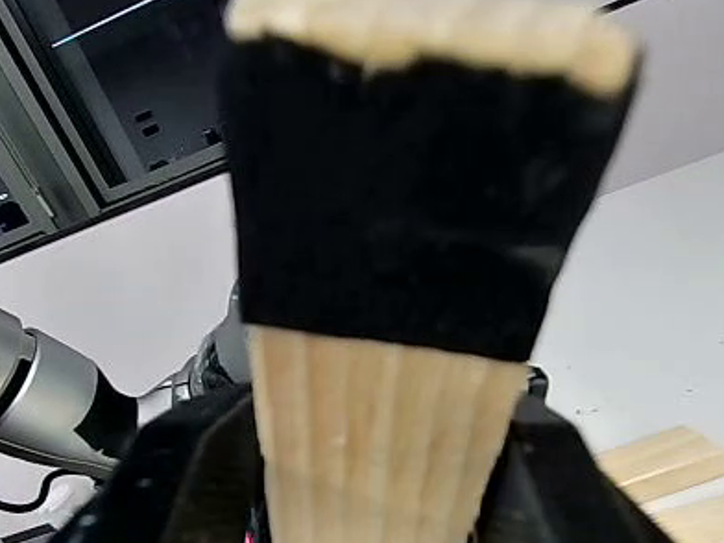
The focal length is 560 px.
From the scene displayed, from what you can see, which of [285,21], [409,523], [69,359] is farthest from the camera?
[69,359]

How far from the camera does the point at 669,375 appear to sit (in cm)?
42.2

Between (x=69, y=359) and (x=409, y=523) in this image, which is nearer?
(x=409, y=523)

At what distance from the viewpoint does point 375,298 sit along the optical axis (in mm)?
61

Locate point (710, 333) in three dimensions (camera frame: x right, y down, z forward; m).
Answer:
(0.288, 0.051, 0.451)

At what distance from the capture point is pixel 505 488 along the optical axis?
72 millimetres

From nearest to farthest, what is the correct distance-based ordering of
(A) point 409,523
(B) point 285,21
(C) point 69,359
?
(B) point 285,21, (A) point 409,523, (C) point 69,359

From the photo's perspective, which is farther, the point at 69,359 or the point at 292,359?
the point at 69,359

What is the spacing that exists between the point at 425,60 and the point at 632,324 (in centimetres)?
52.1

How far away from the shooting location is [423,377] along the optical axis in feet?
0.209

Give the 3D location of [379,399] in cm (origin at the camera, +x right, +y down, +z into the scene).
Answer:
(0.2, 1.5, 6.5)

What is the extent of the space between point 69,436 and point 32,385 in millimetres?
41

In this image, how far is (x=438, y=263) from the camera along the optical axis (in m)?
0.059

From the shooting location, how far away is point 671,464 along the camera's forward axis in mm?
313

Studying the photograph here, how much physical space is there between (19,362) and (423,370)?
14.27 inches

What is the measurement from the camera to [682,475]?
0.308 m

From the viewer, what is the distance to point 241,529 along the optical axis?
77mm

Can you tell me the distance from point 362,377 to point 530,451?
25 mm

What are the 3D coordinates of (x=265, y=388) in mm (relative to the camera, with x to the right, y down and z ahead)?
(-12, 14, 67)

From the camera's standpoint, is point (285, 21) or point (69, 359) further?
point (69, 359)

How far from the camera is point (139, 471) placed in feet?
0.213

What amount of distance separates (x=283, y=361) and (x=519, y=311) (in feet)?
0.090

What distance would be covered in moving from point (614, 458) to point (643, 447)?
0.019 m
